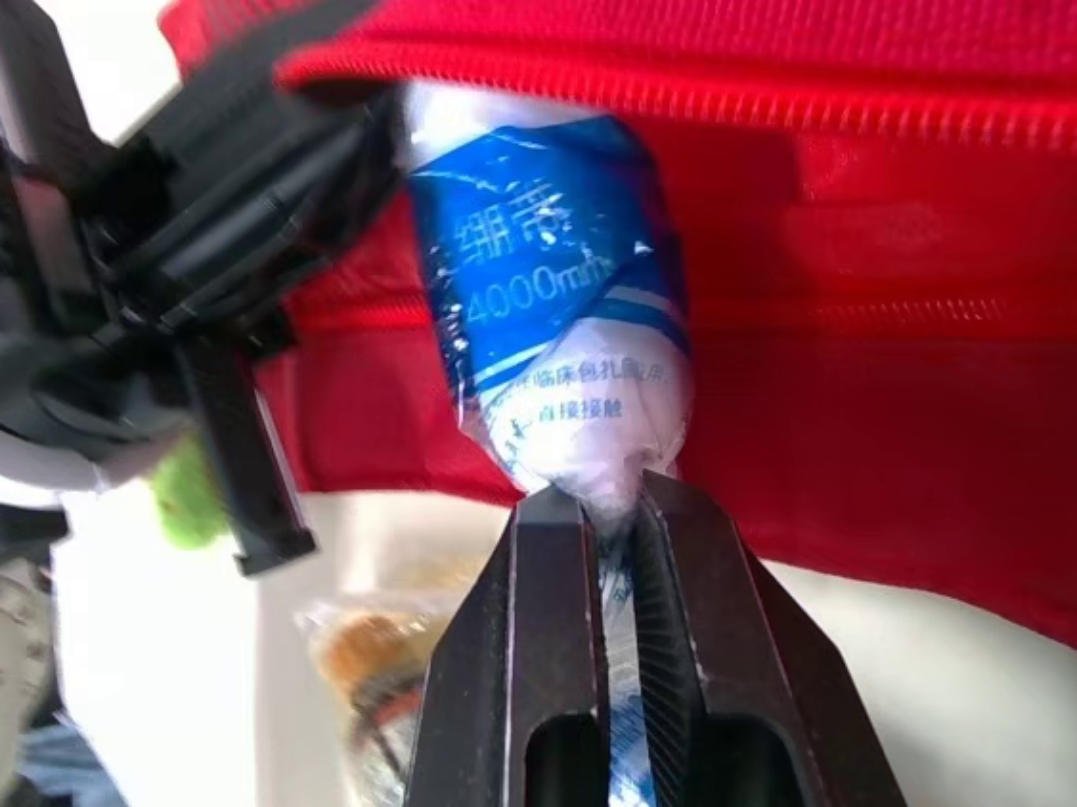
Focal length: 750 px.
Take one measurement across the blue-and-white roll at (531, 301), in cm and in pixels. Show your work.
Physical size ≈ 3.5 cm
Endpoints: (432, 319), (683, 276)
Apparent size = √((683 - 432)² + (319 - 276)²) = 255 px
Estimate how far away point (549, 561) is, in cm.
7.2
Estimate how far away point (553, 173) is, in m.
0.095
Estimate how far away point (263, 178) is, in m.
0.106
